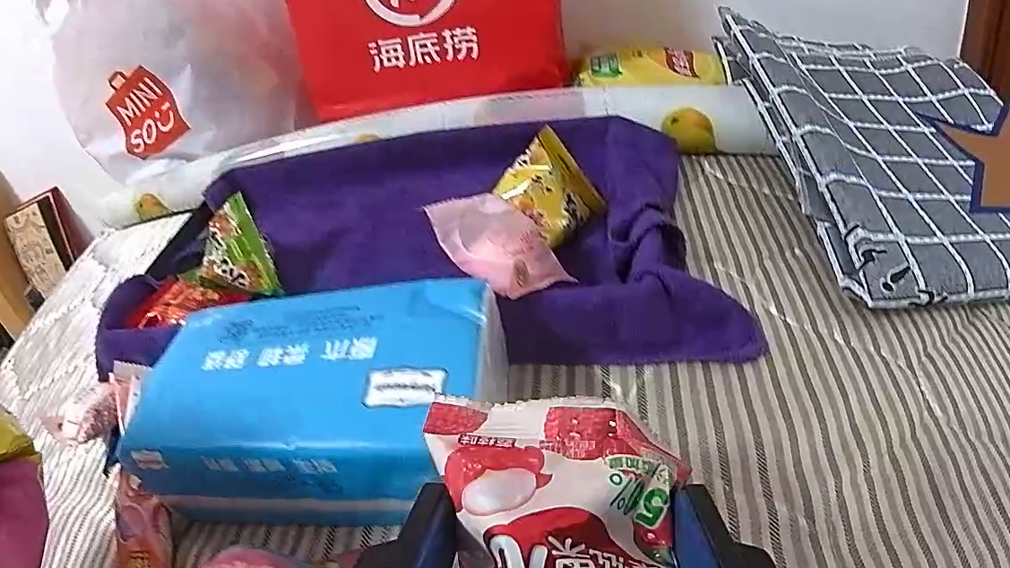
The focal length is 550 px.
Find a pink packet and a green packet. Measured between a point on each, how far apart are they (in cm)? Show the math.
Pink packet: pixel (495, 242), depth ≈ 24.3 cm
Green packet: pixel (237, 250), depth ≈ 28.7 cm
Gap in the image plane ≈ 16.8 cm
Depth gap = 28.7 − 24.3 = 4.4 cm
Distance = √(gap in the image plane² + depth gap²) = √(16.8² + 4.4²) = 17.4 cm
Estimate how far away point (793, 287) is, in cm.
28.9
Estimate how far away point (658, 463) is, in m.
0.118
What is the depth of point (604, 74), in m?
0.424
